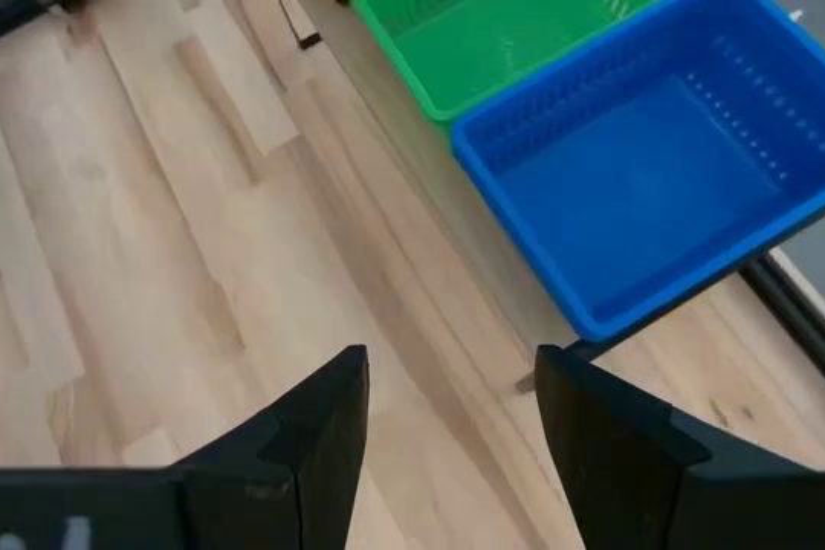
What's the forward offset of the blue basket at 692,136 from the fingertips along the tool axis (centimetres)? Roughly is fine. 18cm
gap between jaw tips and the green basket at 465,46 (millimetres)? 261mm
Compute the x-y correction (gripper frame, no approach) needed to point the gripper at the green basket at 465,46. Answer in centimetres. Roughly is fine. right 2cm, up 8cm
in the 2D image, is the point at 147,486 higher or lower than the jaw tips lower
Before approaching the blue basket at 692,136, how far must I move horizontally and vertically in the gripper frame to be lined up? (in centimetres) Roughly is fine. right 14cm, up 3cm
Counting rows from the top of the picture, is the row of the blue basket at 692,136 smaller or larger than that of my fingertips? smaller
